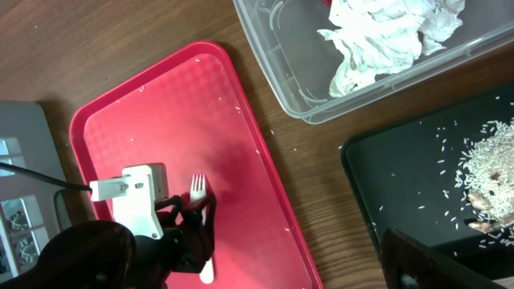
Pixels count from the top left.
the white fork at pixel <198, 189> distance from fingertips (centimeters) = 27
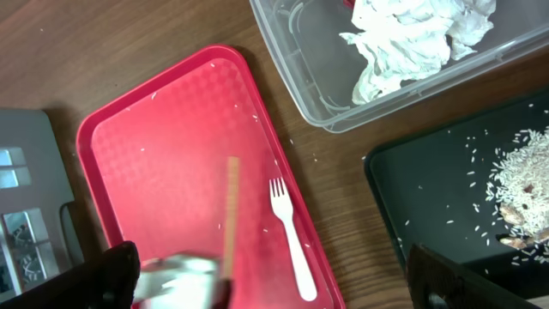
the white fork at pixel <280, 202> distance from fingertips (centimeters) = 26
